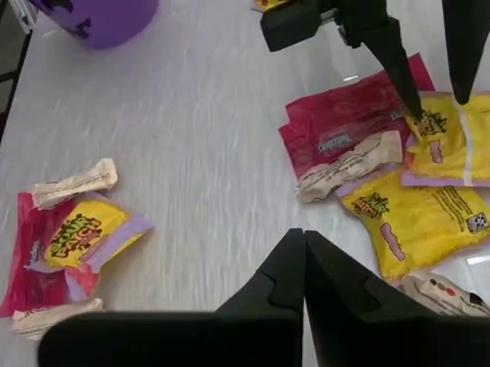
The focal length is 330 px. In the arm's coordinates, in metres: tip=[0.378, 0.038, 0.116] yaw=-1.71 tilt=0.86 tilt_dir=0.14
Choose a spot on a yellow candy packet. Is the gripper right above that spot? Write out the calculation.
Yellow candy packet: pixel (427, 222)
Where the gripper would land: (347, 291)
Error right in the image ≈ 0.052 m
Error up in the image ≈ 0.037 m
Image right, in the arm's axes = (cos(yaw), sin(yaw)) = (cos(-1.71), sin(-1.71)) = (-0.139, -0.990)
Image up, in the arm's axes = (-sin(yaw), cos(yaw)) = (0.990, -0.139)
Move = error right × image right + error up × image up = 0.052 × (-0.139, -0.990) + 0.037 × (0.990, -0.139) = (0.029, -0.057) m
Goal = tip + move = (0.378, 0.038) + (0.029, -0.057) = (0.407, -0.019) m
Distance to move = √(0.029² + (-0.057)²) = 0.064 m
Lined up (within 0.02 m)? 0.064 ≥ 0.02, so no
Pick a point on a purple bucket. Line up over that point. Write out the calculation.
Purple bucket: pixel (102, 21)
Where the gripper would land: (347, 291)
Error right in the image ≈ -0.219 m
Error up in the image ≈ 0.271 m
Image right, in the arm's axes = (cos(yaw), sin(yaw)) = (cos(-1.71), sin(-1.71)) = (-0.139, -0.990)
Image up, in the arm's axes = (-sin(yaw), cos(yaw)) = (0.990, -0.139)
Move = error right × image right + error up × image up = -0.219 × (-0.139, -0.990) + 0.271 × (0.990, -0.139) = (0.299, 0.179) m
Goal = tip + move = (0.378, 0.038) + (0.299, 0.179) = (0.677, 0.217) m
Distance to move = √(0.299² + 0.179²) = 0.348 m
Lined up before moving (within 0.02 m)? 0.348 ≥ 0.02, so no
